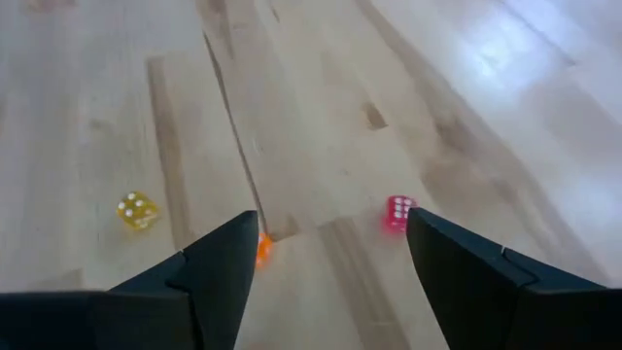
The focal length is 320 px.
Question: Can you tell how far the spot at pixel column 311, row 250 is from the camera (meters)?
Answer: approximately 0.154 m

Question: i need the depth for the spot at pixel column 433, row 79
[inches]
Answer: approximately 8.2 in

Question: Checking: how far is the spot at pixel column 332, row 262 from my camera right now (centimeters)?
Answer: approximately 15.1 cm

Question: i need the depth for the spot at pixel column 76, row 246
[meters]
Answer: approximately 0.155 m

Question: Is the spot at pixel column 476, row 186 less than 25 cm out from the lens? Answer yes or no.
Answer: yes

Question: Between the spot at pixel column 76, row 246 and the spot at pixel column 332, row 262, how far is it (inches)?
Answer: approximately 5.0 in

